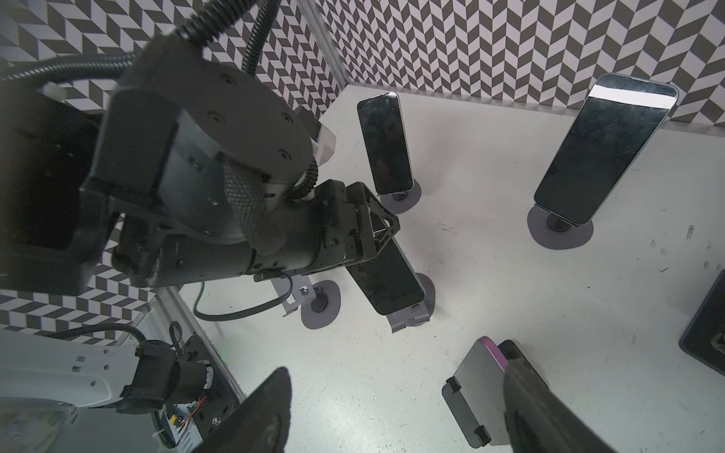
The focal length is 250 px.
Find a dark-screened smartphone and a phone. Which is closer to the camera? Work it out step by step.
Dark-screened smartphone: pixel (386, 279), depth ≈ 30.8 cm
Phone: pixel (628, 104), depth ≈ 25.6 cm
Comparison: 25.6 < 30.8
Closer: phone
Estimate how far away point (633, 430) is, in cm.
26.4
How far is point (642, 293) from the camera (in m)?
0.313
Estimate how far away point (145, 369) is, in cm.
36.0
